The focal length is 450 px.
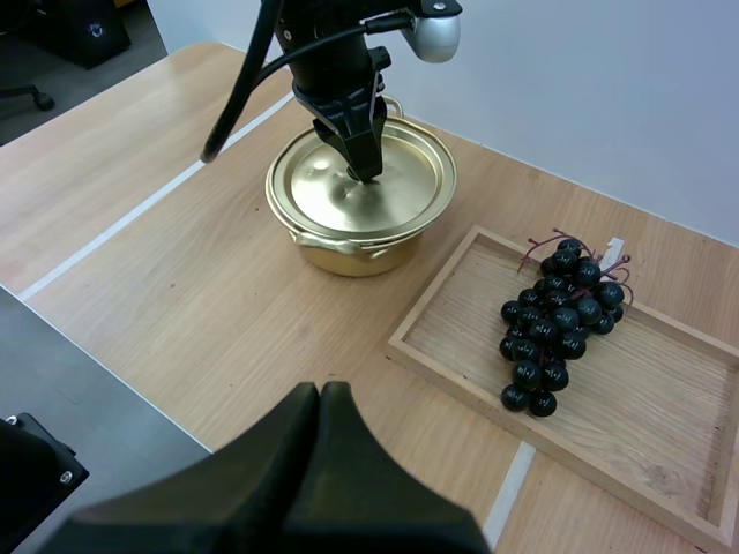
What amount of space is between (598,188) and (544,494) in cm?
34.6

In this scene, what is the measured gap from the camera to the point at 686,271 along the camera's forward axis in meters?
0.443

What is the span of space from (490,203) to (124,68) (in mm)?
2145

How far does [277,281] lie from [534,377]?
0.244 meters

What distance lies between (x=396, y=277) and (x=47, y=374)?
1174mm

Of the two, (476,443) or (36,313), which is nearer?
(476,443)

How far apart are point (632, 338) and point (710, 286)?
0.398 feet

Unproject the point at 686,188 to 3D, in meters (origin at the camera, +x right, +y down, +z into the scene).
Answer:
(0.320, -0.095, 0.451)

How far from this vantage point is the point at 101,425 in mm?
1097

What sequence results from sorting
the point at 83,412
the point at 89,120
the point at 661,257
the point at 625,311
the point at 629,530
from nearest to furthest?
the point at 629,530 < the point at 625,311 < the point at 661,257 < the point at 89,120 < the point at 83,412

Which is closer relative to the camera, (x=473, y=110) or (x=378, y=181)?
(x=378, y=181)

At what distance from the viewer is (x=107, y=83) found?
193.2 cm

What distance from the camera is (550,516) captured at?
0.313m

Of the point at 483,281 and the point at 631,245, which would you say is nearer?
the point at 483,281

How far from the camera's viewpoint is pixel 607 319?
365 mm

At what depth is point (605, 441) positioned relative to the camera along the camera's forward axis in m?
0.336

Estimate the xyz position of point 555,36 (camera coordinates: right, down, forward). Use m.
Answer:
(0.174, -0.232, 0.419)

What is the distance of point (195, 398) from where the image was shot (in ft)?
1.179

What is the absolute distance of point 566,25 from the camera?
408 millimetres

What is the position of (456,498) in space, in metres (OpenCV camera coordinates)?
(0.061, 0.156, 0.320)

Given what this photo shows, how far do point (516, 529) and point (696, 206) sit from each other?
1.226 ft

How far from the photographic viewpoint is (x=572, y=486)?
1.065 ft

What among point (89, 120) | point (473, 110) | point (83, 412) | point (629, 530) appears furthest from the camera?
point (83, 412)
